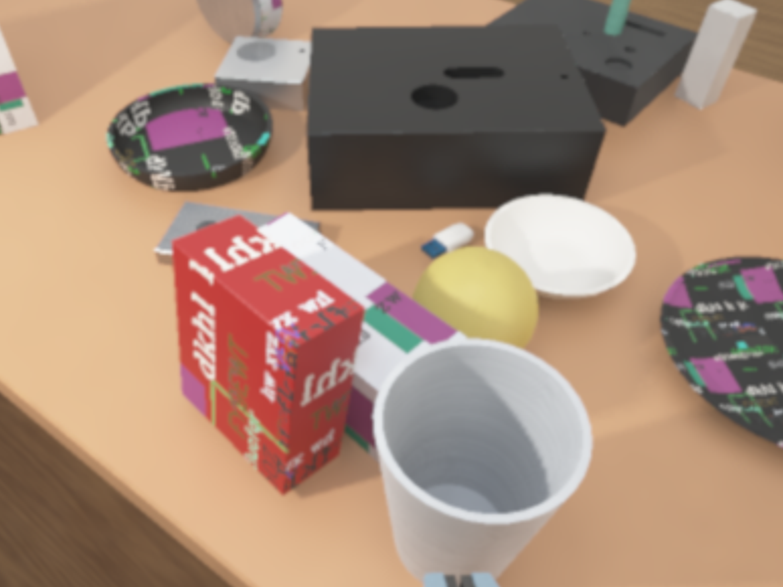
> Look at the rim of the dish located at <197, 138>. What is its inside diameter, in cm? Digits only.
11.4
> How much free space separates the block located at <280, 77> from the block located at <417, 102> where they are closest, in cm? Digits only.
0.6
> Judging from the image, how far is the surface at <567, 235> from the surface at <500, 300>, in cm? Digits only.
13.8
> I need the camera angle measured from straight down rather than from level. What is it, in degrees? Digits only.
44
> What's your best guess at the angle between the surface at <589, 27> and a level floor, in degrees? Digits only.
0
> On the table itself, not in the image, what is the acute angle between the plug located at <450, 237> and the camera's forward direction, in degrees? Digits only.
48
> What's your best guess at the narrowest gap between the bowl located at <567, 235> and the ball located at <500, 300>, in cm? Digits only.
1.2
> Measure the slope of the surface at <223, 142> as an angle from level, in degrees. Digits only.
0
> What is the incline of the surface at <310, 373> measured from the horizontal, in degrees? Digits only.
90
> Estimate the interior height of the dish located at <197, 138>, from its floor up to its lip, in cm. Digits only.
1.7
